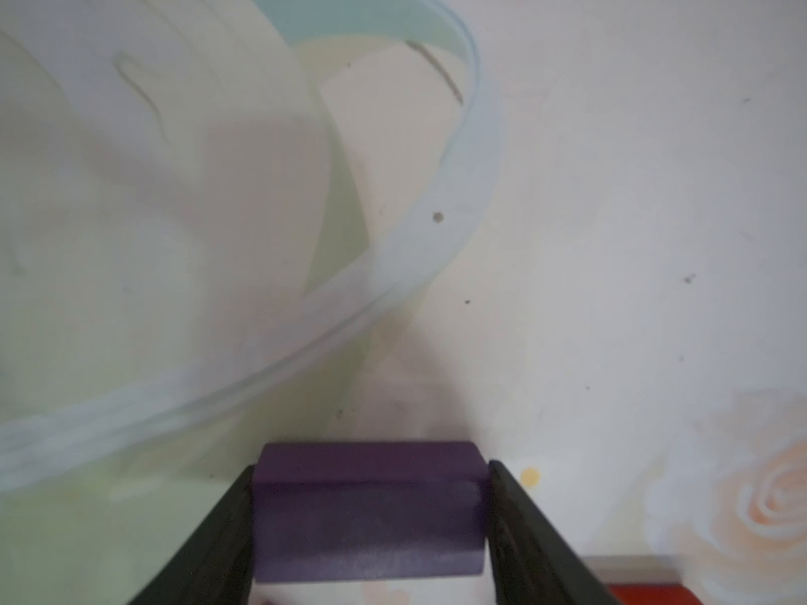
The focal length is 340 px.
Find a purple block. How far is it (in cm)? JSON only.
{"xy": [361, 511], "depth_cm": 8.3}
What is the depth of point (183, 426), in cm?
9.7
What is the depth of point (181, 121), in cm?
8.3
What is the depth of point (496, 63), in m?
0.08
